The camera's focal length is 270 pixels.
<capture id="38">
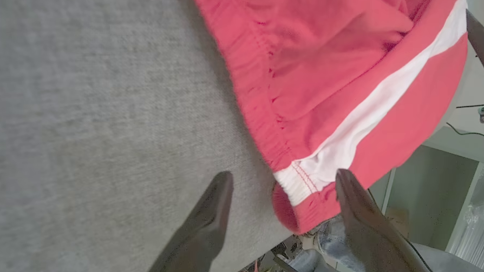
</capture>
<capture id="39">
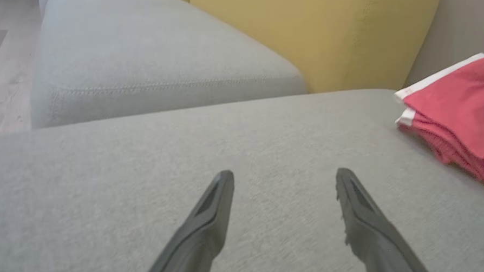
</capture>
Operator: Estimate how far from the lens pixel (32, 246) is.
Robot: 164 mm
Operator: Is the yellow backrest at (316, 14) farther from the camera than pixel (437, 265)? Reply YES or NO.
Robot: YES
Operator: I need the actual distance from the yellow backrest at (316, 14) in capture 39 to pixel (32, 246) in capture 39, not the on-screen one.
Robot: 717 mm
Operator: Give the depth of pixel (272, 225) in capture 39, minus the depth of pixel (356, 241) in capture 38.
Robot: 111 mm
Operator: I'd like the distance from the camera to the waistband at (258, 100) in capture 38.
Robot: 118 mm
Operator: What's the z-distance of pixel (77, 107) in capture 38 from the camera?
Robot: 90 mm
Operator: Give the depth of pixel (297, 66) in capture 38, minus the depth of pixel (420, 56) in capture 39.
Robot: -624 mm
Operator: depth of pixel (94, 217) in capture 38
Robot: 106 mm
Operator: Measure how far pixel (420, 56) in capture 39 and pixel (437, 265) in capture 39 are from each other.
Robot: 778 mm
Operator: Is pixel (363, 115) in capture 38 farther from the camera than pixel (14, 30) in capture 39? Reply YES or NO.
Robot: NO
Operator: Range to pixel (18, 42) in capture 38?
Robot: 77 mm
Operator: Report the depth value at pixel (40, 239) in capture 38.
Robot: 97 mm
